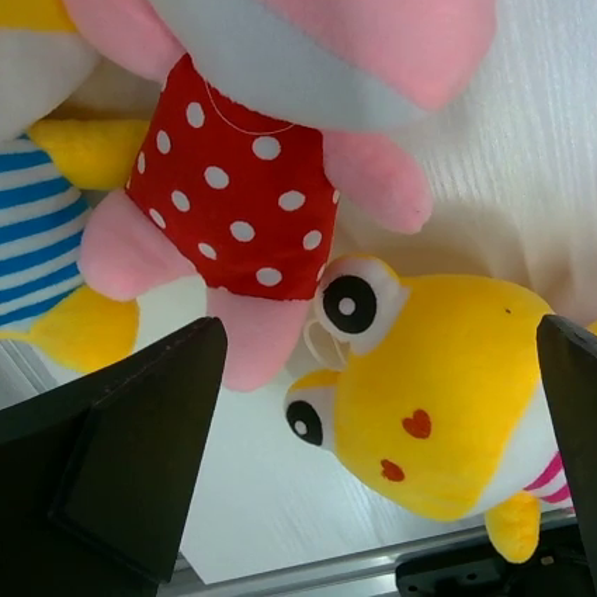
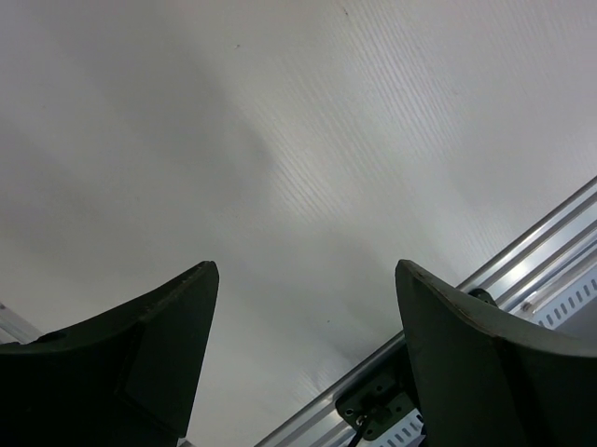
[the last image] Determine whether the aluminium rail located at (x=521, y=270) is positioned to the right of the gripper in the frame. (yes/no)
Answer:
yes
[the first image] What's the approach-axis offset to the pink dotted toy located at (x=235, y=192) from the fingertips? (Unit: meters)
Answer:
0.047 m
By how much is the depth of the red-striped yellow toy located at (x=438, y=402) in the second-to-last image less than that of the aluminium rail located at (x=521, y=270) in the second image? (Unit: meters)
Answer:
0.181 m
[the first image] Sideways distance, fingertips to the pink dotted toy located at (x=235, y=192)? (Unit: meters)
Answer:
0.046 m to the left
